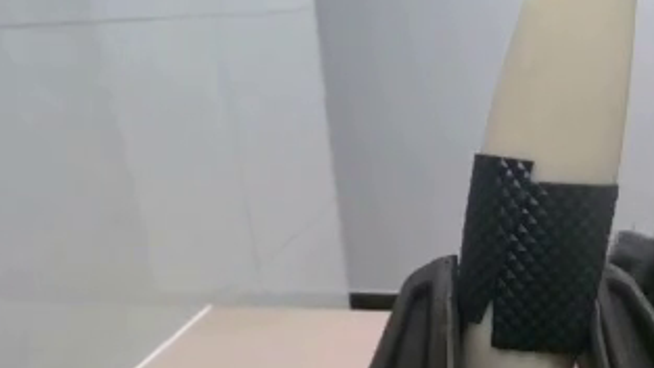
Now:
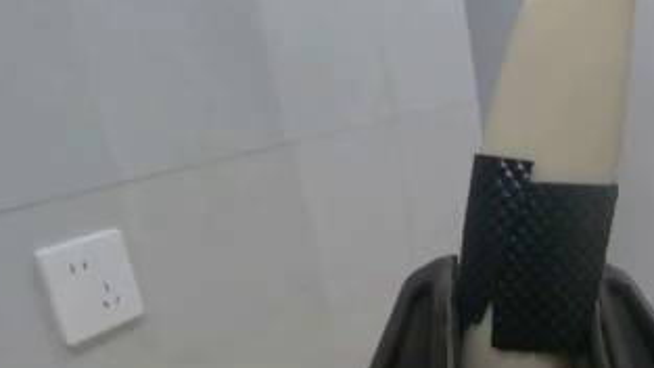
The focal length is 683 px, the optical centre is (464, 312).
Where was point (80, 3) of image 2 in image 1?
out of view
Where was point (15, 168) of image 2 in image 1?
out of view
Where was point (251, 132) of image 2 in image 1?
out of view
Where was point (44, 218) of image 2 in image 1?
out of view
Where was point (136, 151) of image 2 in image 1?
out of view
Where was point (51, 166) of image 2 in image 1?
out of view
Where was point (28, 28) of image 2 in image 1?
out of view
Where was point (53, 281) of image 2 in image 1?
out of view
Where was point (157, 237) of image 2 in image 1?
out of view
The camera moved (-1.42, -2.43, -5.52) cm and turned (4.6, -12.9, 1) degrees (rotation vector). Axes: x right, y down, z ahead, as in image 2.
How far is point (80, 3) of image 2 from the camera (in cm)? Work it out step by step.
Same point in image 1: out of view, so can't triangulate
Depth ~ 54.2 cm
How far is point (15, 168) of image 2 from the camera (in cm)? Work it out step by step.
Same point in image 1: out of view, so can't triangulate
Depth ~ 50.5 cm
